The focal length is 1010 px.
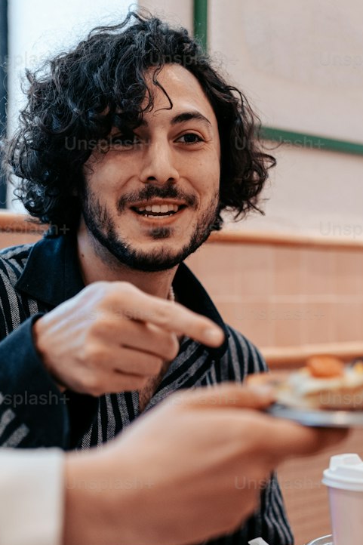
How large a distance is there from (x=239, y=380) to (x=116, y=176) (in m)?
0.44

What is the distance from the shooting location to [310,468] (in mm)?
3047

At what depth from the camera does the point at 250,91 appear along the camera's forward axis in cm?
299

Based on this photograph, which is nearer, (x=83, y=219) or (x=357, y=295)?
(x=83, y=219)

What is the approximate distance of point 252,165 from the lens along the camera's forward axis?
231cm

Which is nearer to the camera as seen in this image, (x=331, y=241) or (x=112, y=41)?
(x=112, y=41)

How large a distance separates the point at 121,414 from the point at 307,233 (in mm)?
1609

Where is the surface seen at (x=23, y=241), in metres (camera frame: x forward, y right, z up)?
(2.40, -0.37, 0.07)

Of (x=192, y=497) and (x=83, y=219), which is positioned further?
(x=83, y=219)

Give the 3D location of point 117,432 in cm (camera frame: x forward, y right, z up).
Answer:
(167, -11, -27)

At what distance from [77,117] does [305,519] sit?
5.35 feet

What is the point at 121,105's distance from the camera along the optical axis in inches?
73.5

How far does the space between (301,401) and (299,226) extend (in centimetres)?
219

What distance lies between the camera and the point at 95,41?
2.06 m

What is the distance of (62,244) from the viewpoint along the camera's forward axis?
1826 mm

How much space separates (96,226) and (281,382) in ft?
2.88

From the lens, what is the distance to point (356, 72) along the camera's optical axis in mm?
3418

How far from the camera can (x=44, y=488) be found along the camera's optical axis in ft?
2.68

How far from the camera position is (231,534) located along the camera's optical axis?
170 cm

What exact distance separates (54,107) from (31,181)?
6.3 inches

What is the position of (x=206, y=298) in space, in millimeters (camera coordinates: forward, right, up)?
(1925, 48, -50)

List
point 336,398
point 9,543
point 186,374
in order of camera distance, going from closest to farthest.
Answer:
1. point 9,543
2. point 336,398
3. point 186,374

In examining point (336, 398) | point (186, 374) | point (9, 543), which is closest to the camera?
point (9, 543)
